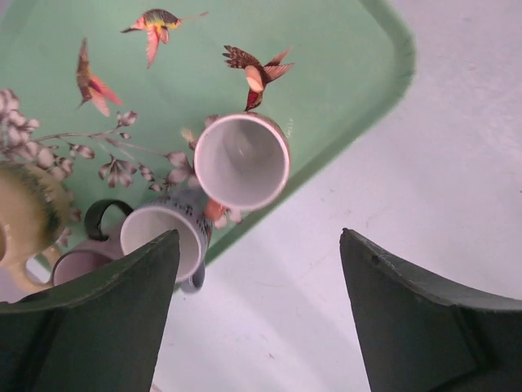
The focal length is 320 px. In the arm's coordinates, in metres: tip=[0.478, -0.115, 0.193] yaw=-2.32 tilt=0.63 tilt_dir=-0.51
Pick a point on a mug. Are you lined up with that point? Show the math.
Mug: pixel (241, 151)
Where the gripper would land if lowered straight down: (281, 192)
Error right in the image ≈ -0.049 m
Error up in the image ≈ 0.017 m
Image right, in the arm's axes = (cos(yaw), sin(yaw)) = (cos(-2.32), sin(-2.32)) = (-0.681, -0.732)
Image up, in the arm's axes = (-sin(yaw), cos(yaw)) = (0.732, -0.681)
Move = error right × image right + error up × image up = -0.049 × (-0.681, -0.732) + 0.017 × (0.732, -0.681) = (0.046, 0.024) m
Goal = tip + move = (0.478, -0.115) + (0.046, 0.024) = (0.524, -0.091) m
Length of the move = √(0.046² + 0.024²) = 0.052 m
Lined up (within 0.02 m)? 0.052 ≥ 0.02, so no
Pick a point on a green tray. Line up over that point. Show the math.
Green tray: pixel (352, 53)
Where the gripper would land if lowered straight down: (281, 192)
Error right in the image ≈ 0.050 m
Error up in the image ≈ 0.103 m
Image right, in the arm's axes = (cos(yaw), sin(yaw)) = (cos(-2.32), sin(-2.32)) = (-0.681, -0.732)
Image up, in the arm's axes = (-sin(yaw), cos(yaw)) = (0.732, -0.681)
Move = error right × image right + error up × image up = 0.050 × (-0.681, -0.732) + 0.103 × (0.732, -0.681) = (0.041, -0.107) m
Goal = tip + move = (0.478, -0.115) + (0.041, -0.107) = (0.519, -0.222) m
Length of the move = √(0.041² + (-0.107)²) = 0.115 m
Lined up before moving (within 0.02 m)? 0.115 ≥ 0.02, so no
